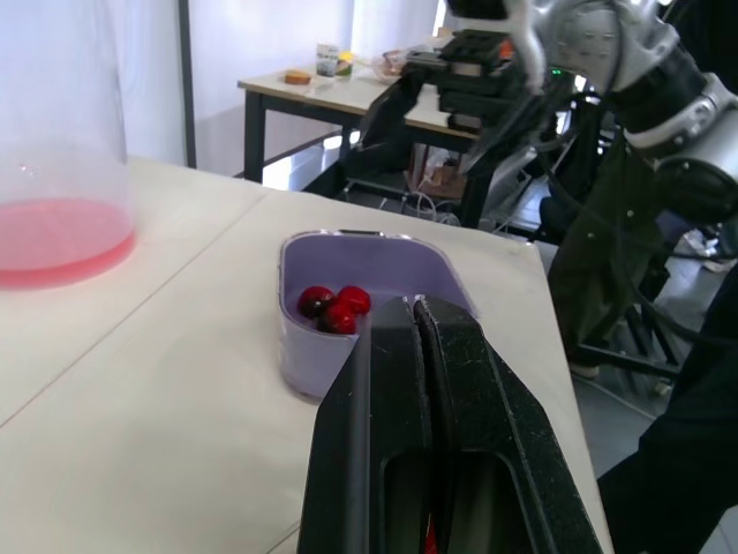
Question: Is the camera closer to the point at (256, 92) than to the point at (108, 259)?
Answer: no

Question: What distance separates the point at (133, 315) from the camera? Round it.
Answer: 39 cm

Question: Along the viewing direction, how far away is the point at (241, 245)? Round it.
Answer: 52 cm

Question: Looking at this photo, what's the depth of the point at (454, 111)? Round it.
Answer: 29 cm

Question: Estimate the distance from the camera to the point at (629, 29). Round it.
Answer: 29 cm

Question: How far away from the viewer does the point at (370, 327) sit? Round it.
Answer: 8 cm

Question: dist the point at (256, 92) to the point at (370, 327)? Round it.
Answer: 129 cm

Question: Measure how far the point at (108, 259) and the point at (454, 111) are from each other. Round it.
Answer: 36 cm

